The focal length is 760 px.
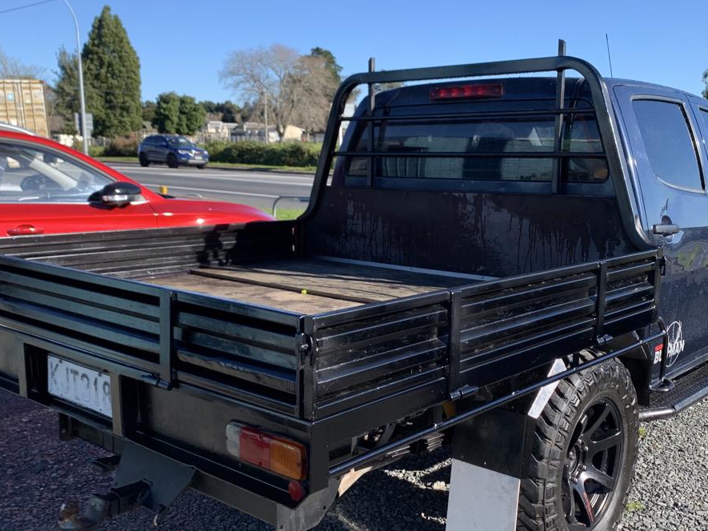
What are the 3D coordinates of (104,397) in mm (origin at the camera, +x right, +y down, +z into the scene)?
(-866, 459, 2705)

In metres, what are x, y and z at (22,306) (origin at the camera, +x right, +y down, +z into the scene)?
(-1.25, 0.16, 2.97)

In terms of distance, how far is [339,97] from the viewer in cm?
463

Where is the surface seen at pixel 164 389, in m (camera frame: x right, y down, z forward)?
(-0.57, 0.38, 2.34)

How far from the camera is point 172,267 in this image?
418 cm

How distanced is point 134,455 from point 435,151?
2338mm

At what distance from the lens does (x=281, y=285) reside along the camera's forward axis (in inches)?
148

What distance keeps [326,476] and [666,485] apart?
2492 mm

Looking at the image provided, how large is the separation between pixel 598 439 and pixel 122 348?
1966mm

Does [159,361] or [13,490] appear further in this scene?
[13,490]

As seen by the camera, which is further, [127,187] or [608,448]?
[127,187]

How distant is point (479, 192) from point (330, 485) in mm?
2079

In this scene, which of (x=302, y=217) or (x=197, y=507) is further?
(x=302, y=217)

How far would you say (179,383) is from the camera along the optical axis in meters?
2.34

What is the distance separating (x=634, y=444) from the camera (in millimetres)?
3291

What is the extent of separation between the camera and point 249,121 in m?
75.4

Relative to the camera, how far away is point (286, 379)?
6.63 feet

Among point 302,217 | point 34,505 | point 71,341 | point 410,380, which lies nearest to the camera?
point 410,380

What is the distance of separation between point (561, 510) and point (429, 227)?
69.1 inches

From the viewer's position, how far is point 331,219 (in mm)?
4663

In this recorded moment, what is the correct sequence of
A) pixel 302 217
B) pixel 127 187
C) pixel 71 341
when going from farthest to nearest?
pixel 127 187, pixel 302 217, pixel 71 341

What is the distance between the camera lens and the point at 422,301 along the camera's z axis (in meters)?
2.23

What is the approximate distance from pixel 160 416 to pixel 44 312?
64cm
